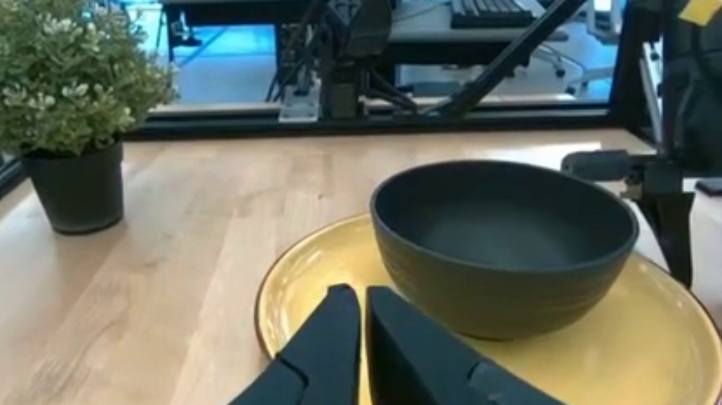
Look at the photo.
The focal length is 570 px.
- Is the surface at (387, 277) more distant from the camera than 0.2 m? Answer yes or no.
- yes
- How far is the surface at (98, 190) from where the picture was taken? Reply in plain English.
- Roughly 0.474 m from the viewpoint.
- Order the surface at (686, 299) and the surface at (176, 141) by distance to the camera: which is closest? Reply in plain English.
- The surface at (686, 299) sits closer.
- What depth would a depth sensor at the camera report for the surface at (338, 119)? Reply in plain English.
- Approximately 0.746 m.
- Which is nearer in depth, the surface at (411, 197) or the surface at (195, 172)? Reply in plain English.
- The surface at (411, 197) is closer to the camera.
- In the actual world, the surface at (98, 190) is how far from the surface at (387, 277)? Reply in plain English.
- It comes to 0.263 m.
